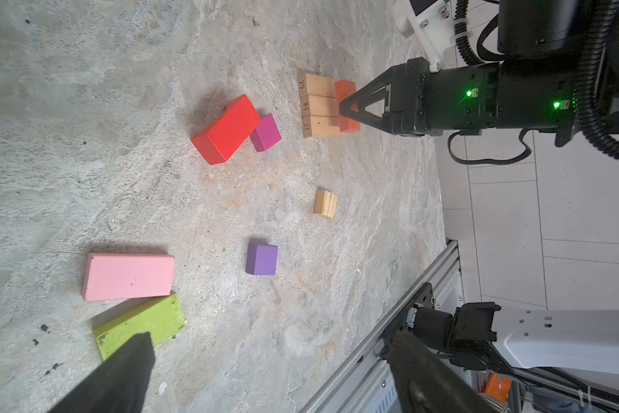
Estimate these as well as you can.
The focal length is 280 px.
Someone directly in front of the camera, looking back at it, wants to face the pink rectangle at pixel 121,275. Should they turn left or right?
=> right
Would tapping the pink rectangle at pixel 121,275 from the right move it closer to the middle of the image?
=> no
